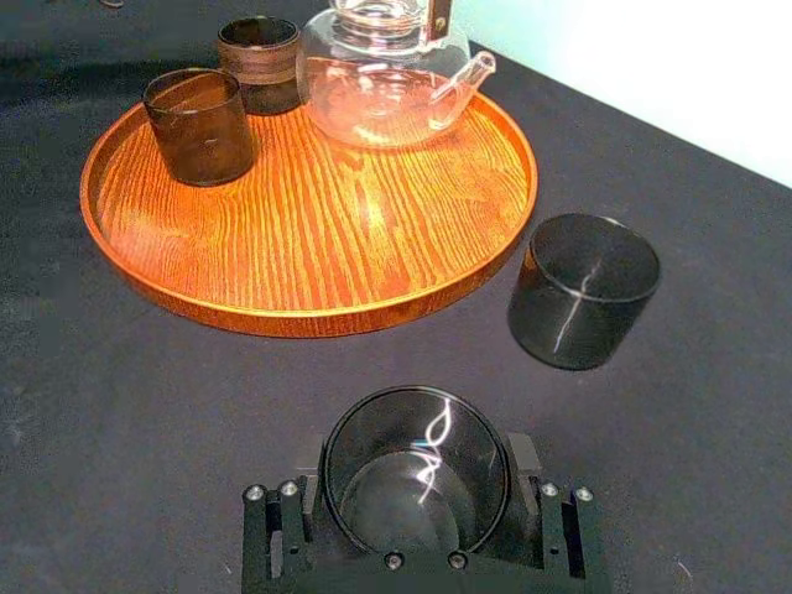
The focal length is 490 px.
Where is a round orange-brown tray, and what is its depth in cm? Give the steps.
Pixel: (322, 222)
Endpoints: (87, 225), (533, 210)
Size in pixels = √((533 - 87)² + (225 - 210)²) = 446 px
Actual size ≈ 28.8 cm
Distance = focal length × actual size / size in pixels = 490 × 28.8 / 446 = 31.6 cm
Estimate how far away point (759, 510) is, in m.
0.218
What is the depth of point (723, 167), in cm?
40.2
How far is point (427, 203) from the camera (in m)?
0.352
